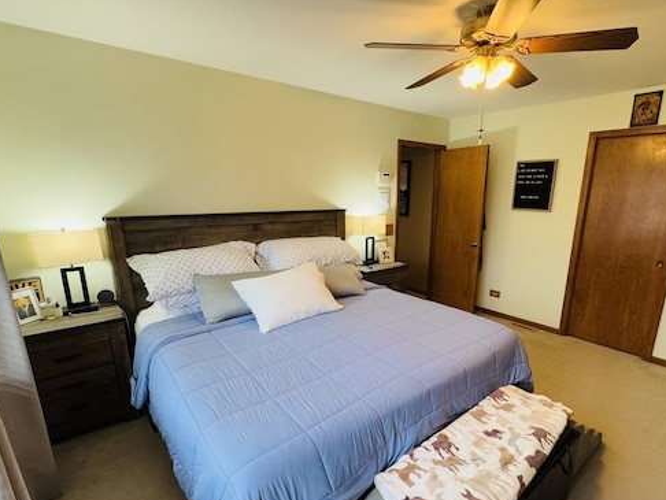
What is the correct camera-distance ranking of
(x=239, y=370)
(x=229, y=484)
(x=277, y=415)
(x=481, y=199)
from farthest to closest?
(x=481, y=199) > (x=239, y=370) > (x=277, y=415) > (x=229, y=484)

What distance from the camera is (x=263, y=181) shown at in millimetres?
3057

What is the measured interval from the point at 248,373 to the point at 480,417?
1052mm

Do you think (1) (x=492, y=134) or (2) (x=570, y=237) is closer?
(2) (x=570, y=237)

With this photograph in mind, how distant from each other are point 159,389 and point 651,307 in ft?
12.3

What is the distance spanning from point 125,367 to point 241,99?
2.07 m

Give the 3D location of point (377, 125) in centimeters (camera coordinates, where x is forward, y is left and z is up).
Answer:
(363, -48, 125)

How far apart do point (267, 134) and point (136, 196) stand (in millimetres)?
1099

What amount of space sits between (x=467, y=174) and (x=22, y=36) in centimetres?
359

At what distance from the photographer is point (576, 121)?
10.3 ft

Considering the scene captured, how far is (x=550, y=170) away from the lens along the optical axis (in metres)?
3.34

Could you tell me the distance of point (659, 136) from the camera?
268cm

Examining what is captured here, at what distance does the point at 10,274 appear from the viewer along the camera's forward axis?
2255mm

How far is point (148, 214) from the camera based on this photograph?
2.63 metres

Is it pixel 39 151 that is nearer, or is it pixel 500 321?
pixel 39 151

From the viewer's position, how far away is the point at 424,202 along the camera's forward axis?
477cm

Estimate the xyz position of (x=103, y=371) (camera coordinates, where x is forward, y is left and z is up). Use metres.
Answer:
(2.16, 1.35, -0.74)

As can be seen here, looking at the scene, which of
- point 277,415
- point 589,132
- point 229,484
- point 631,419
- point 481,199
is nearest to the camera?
point 229,484

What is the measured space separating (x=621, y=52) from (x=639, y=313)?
2.16m

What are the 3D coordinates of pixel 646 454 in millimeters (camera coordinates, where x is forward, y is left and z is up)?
(1735, -1817, -1183)

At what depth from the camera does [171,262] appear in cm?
236

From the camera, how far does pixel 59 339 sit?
2.04 metres

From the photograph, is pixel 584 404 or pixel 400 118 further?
pixel 400 118
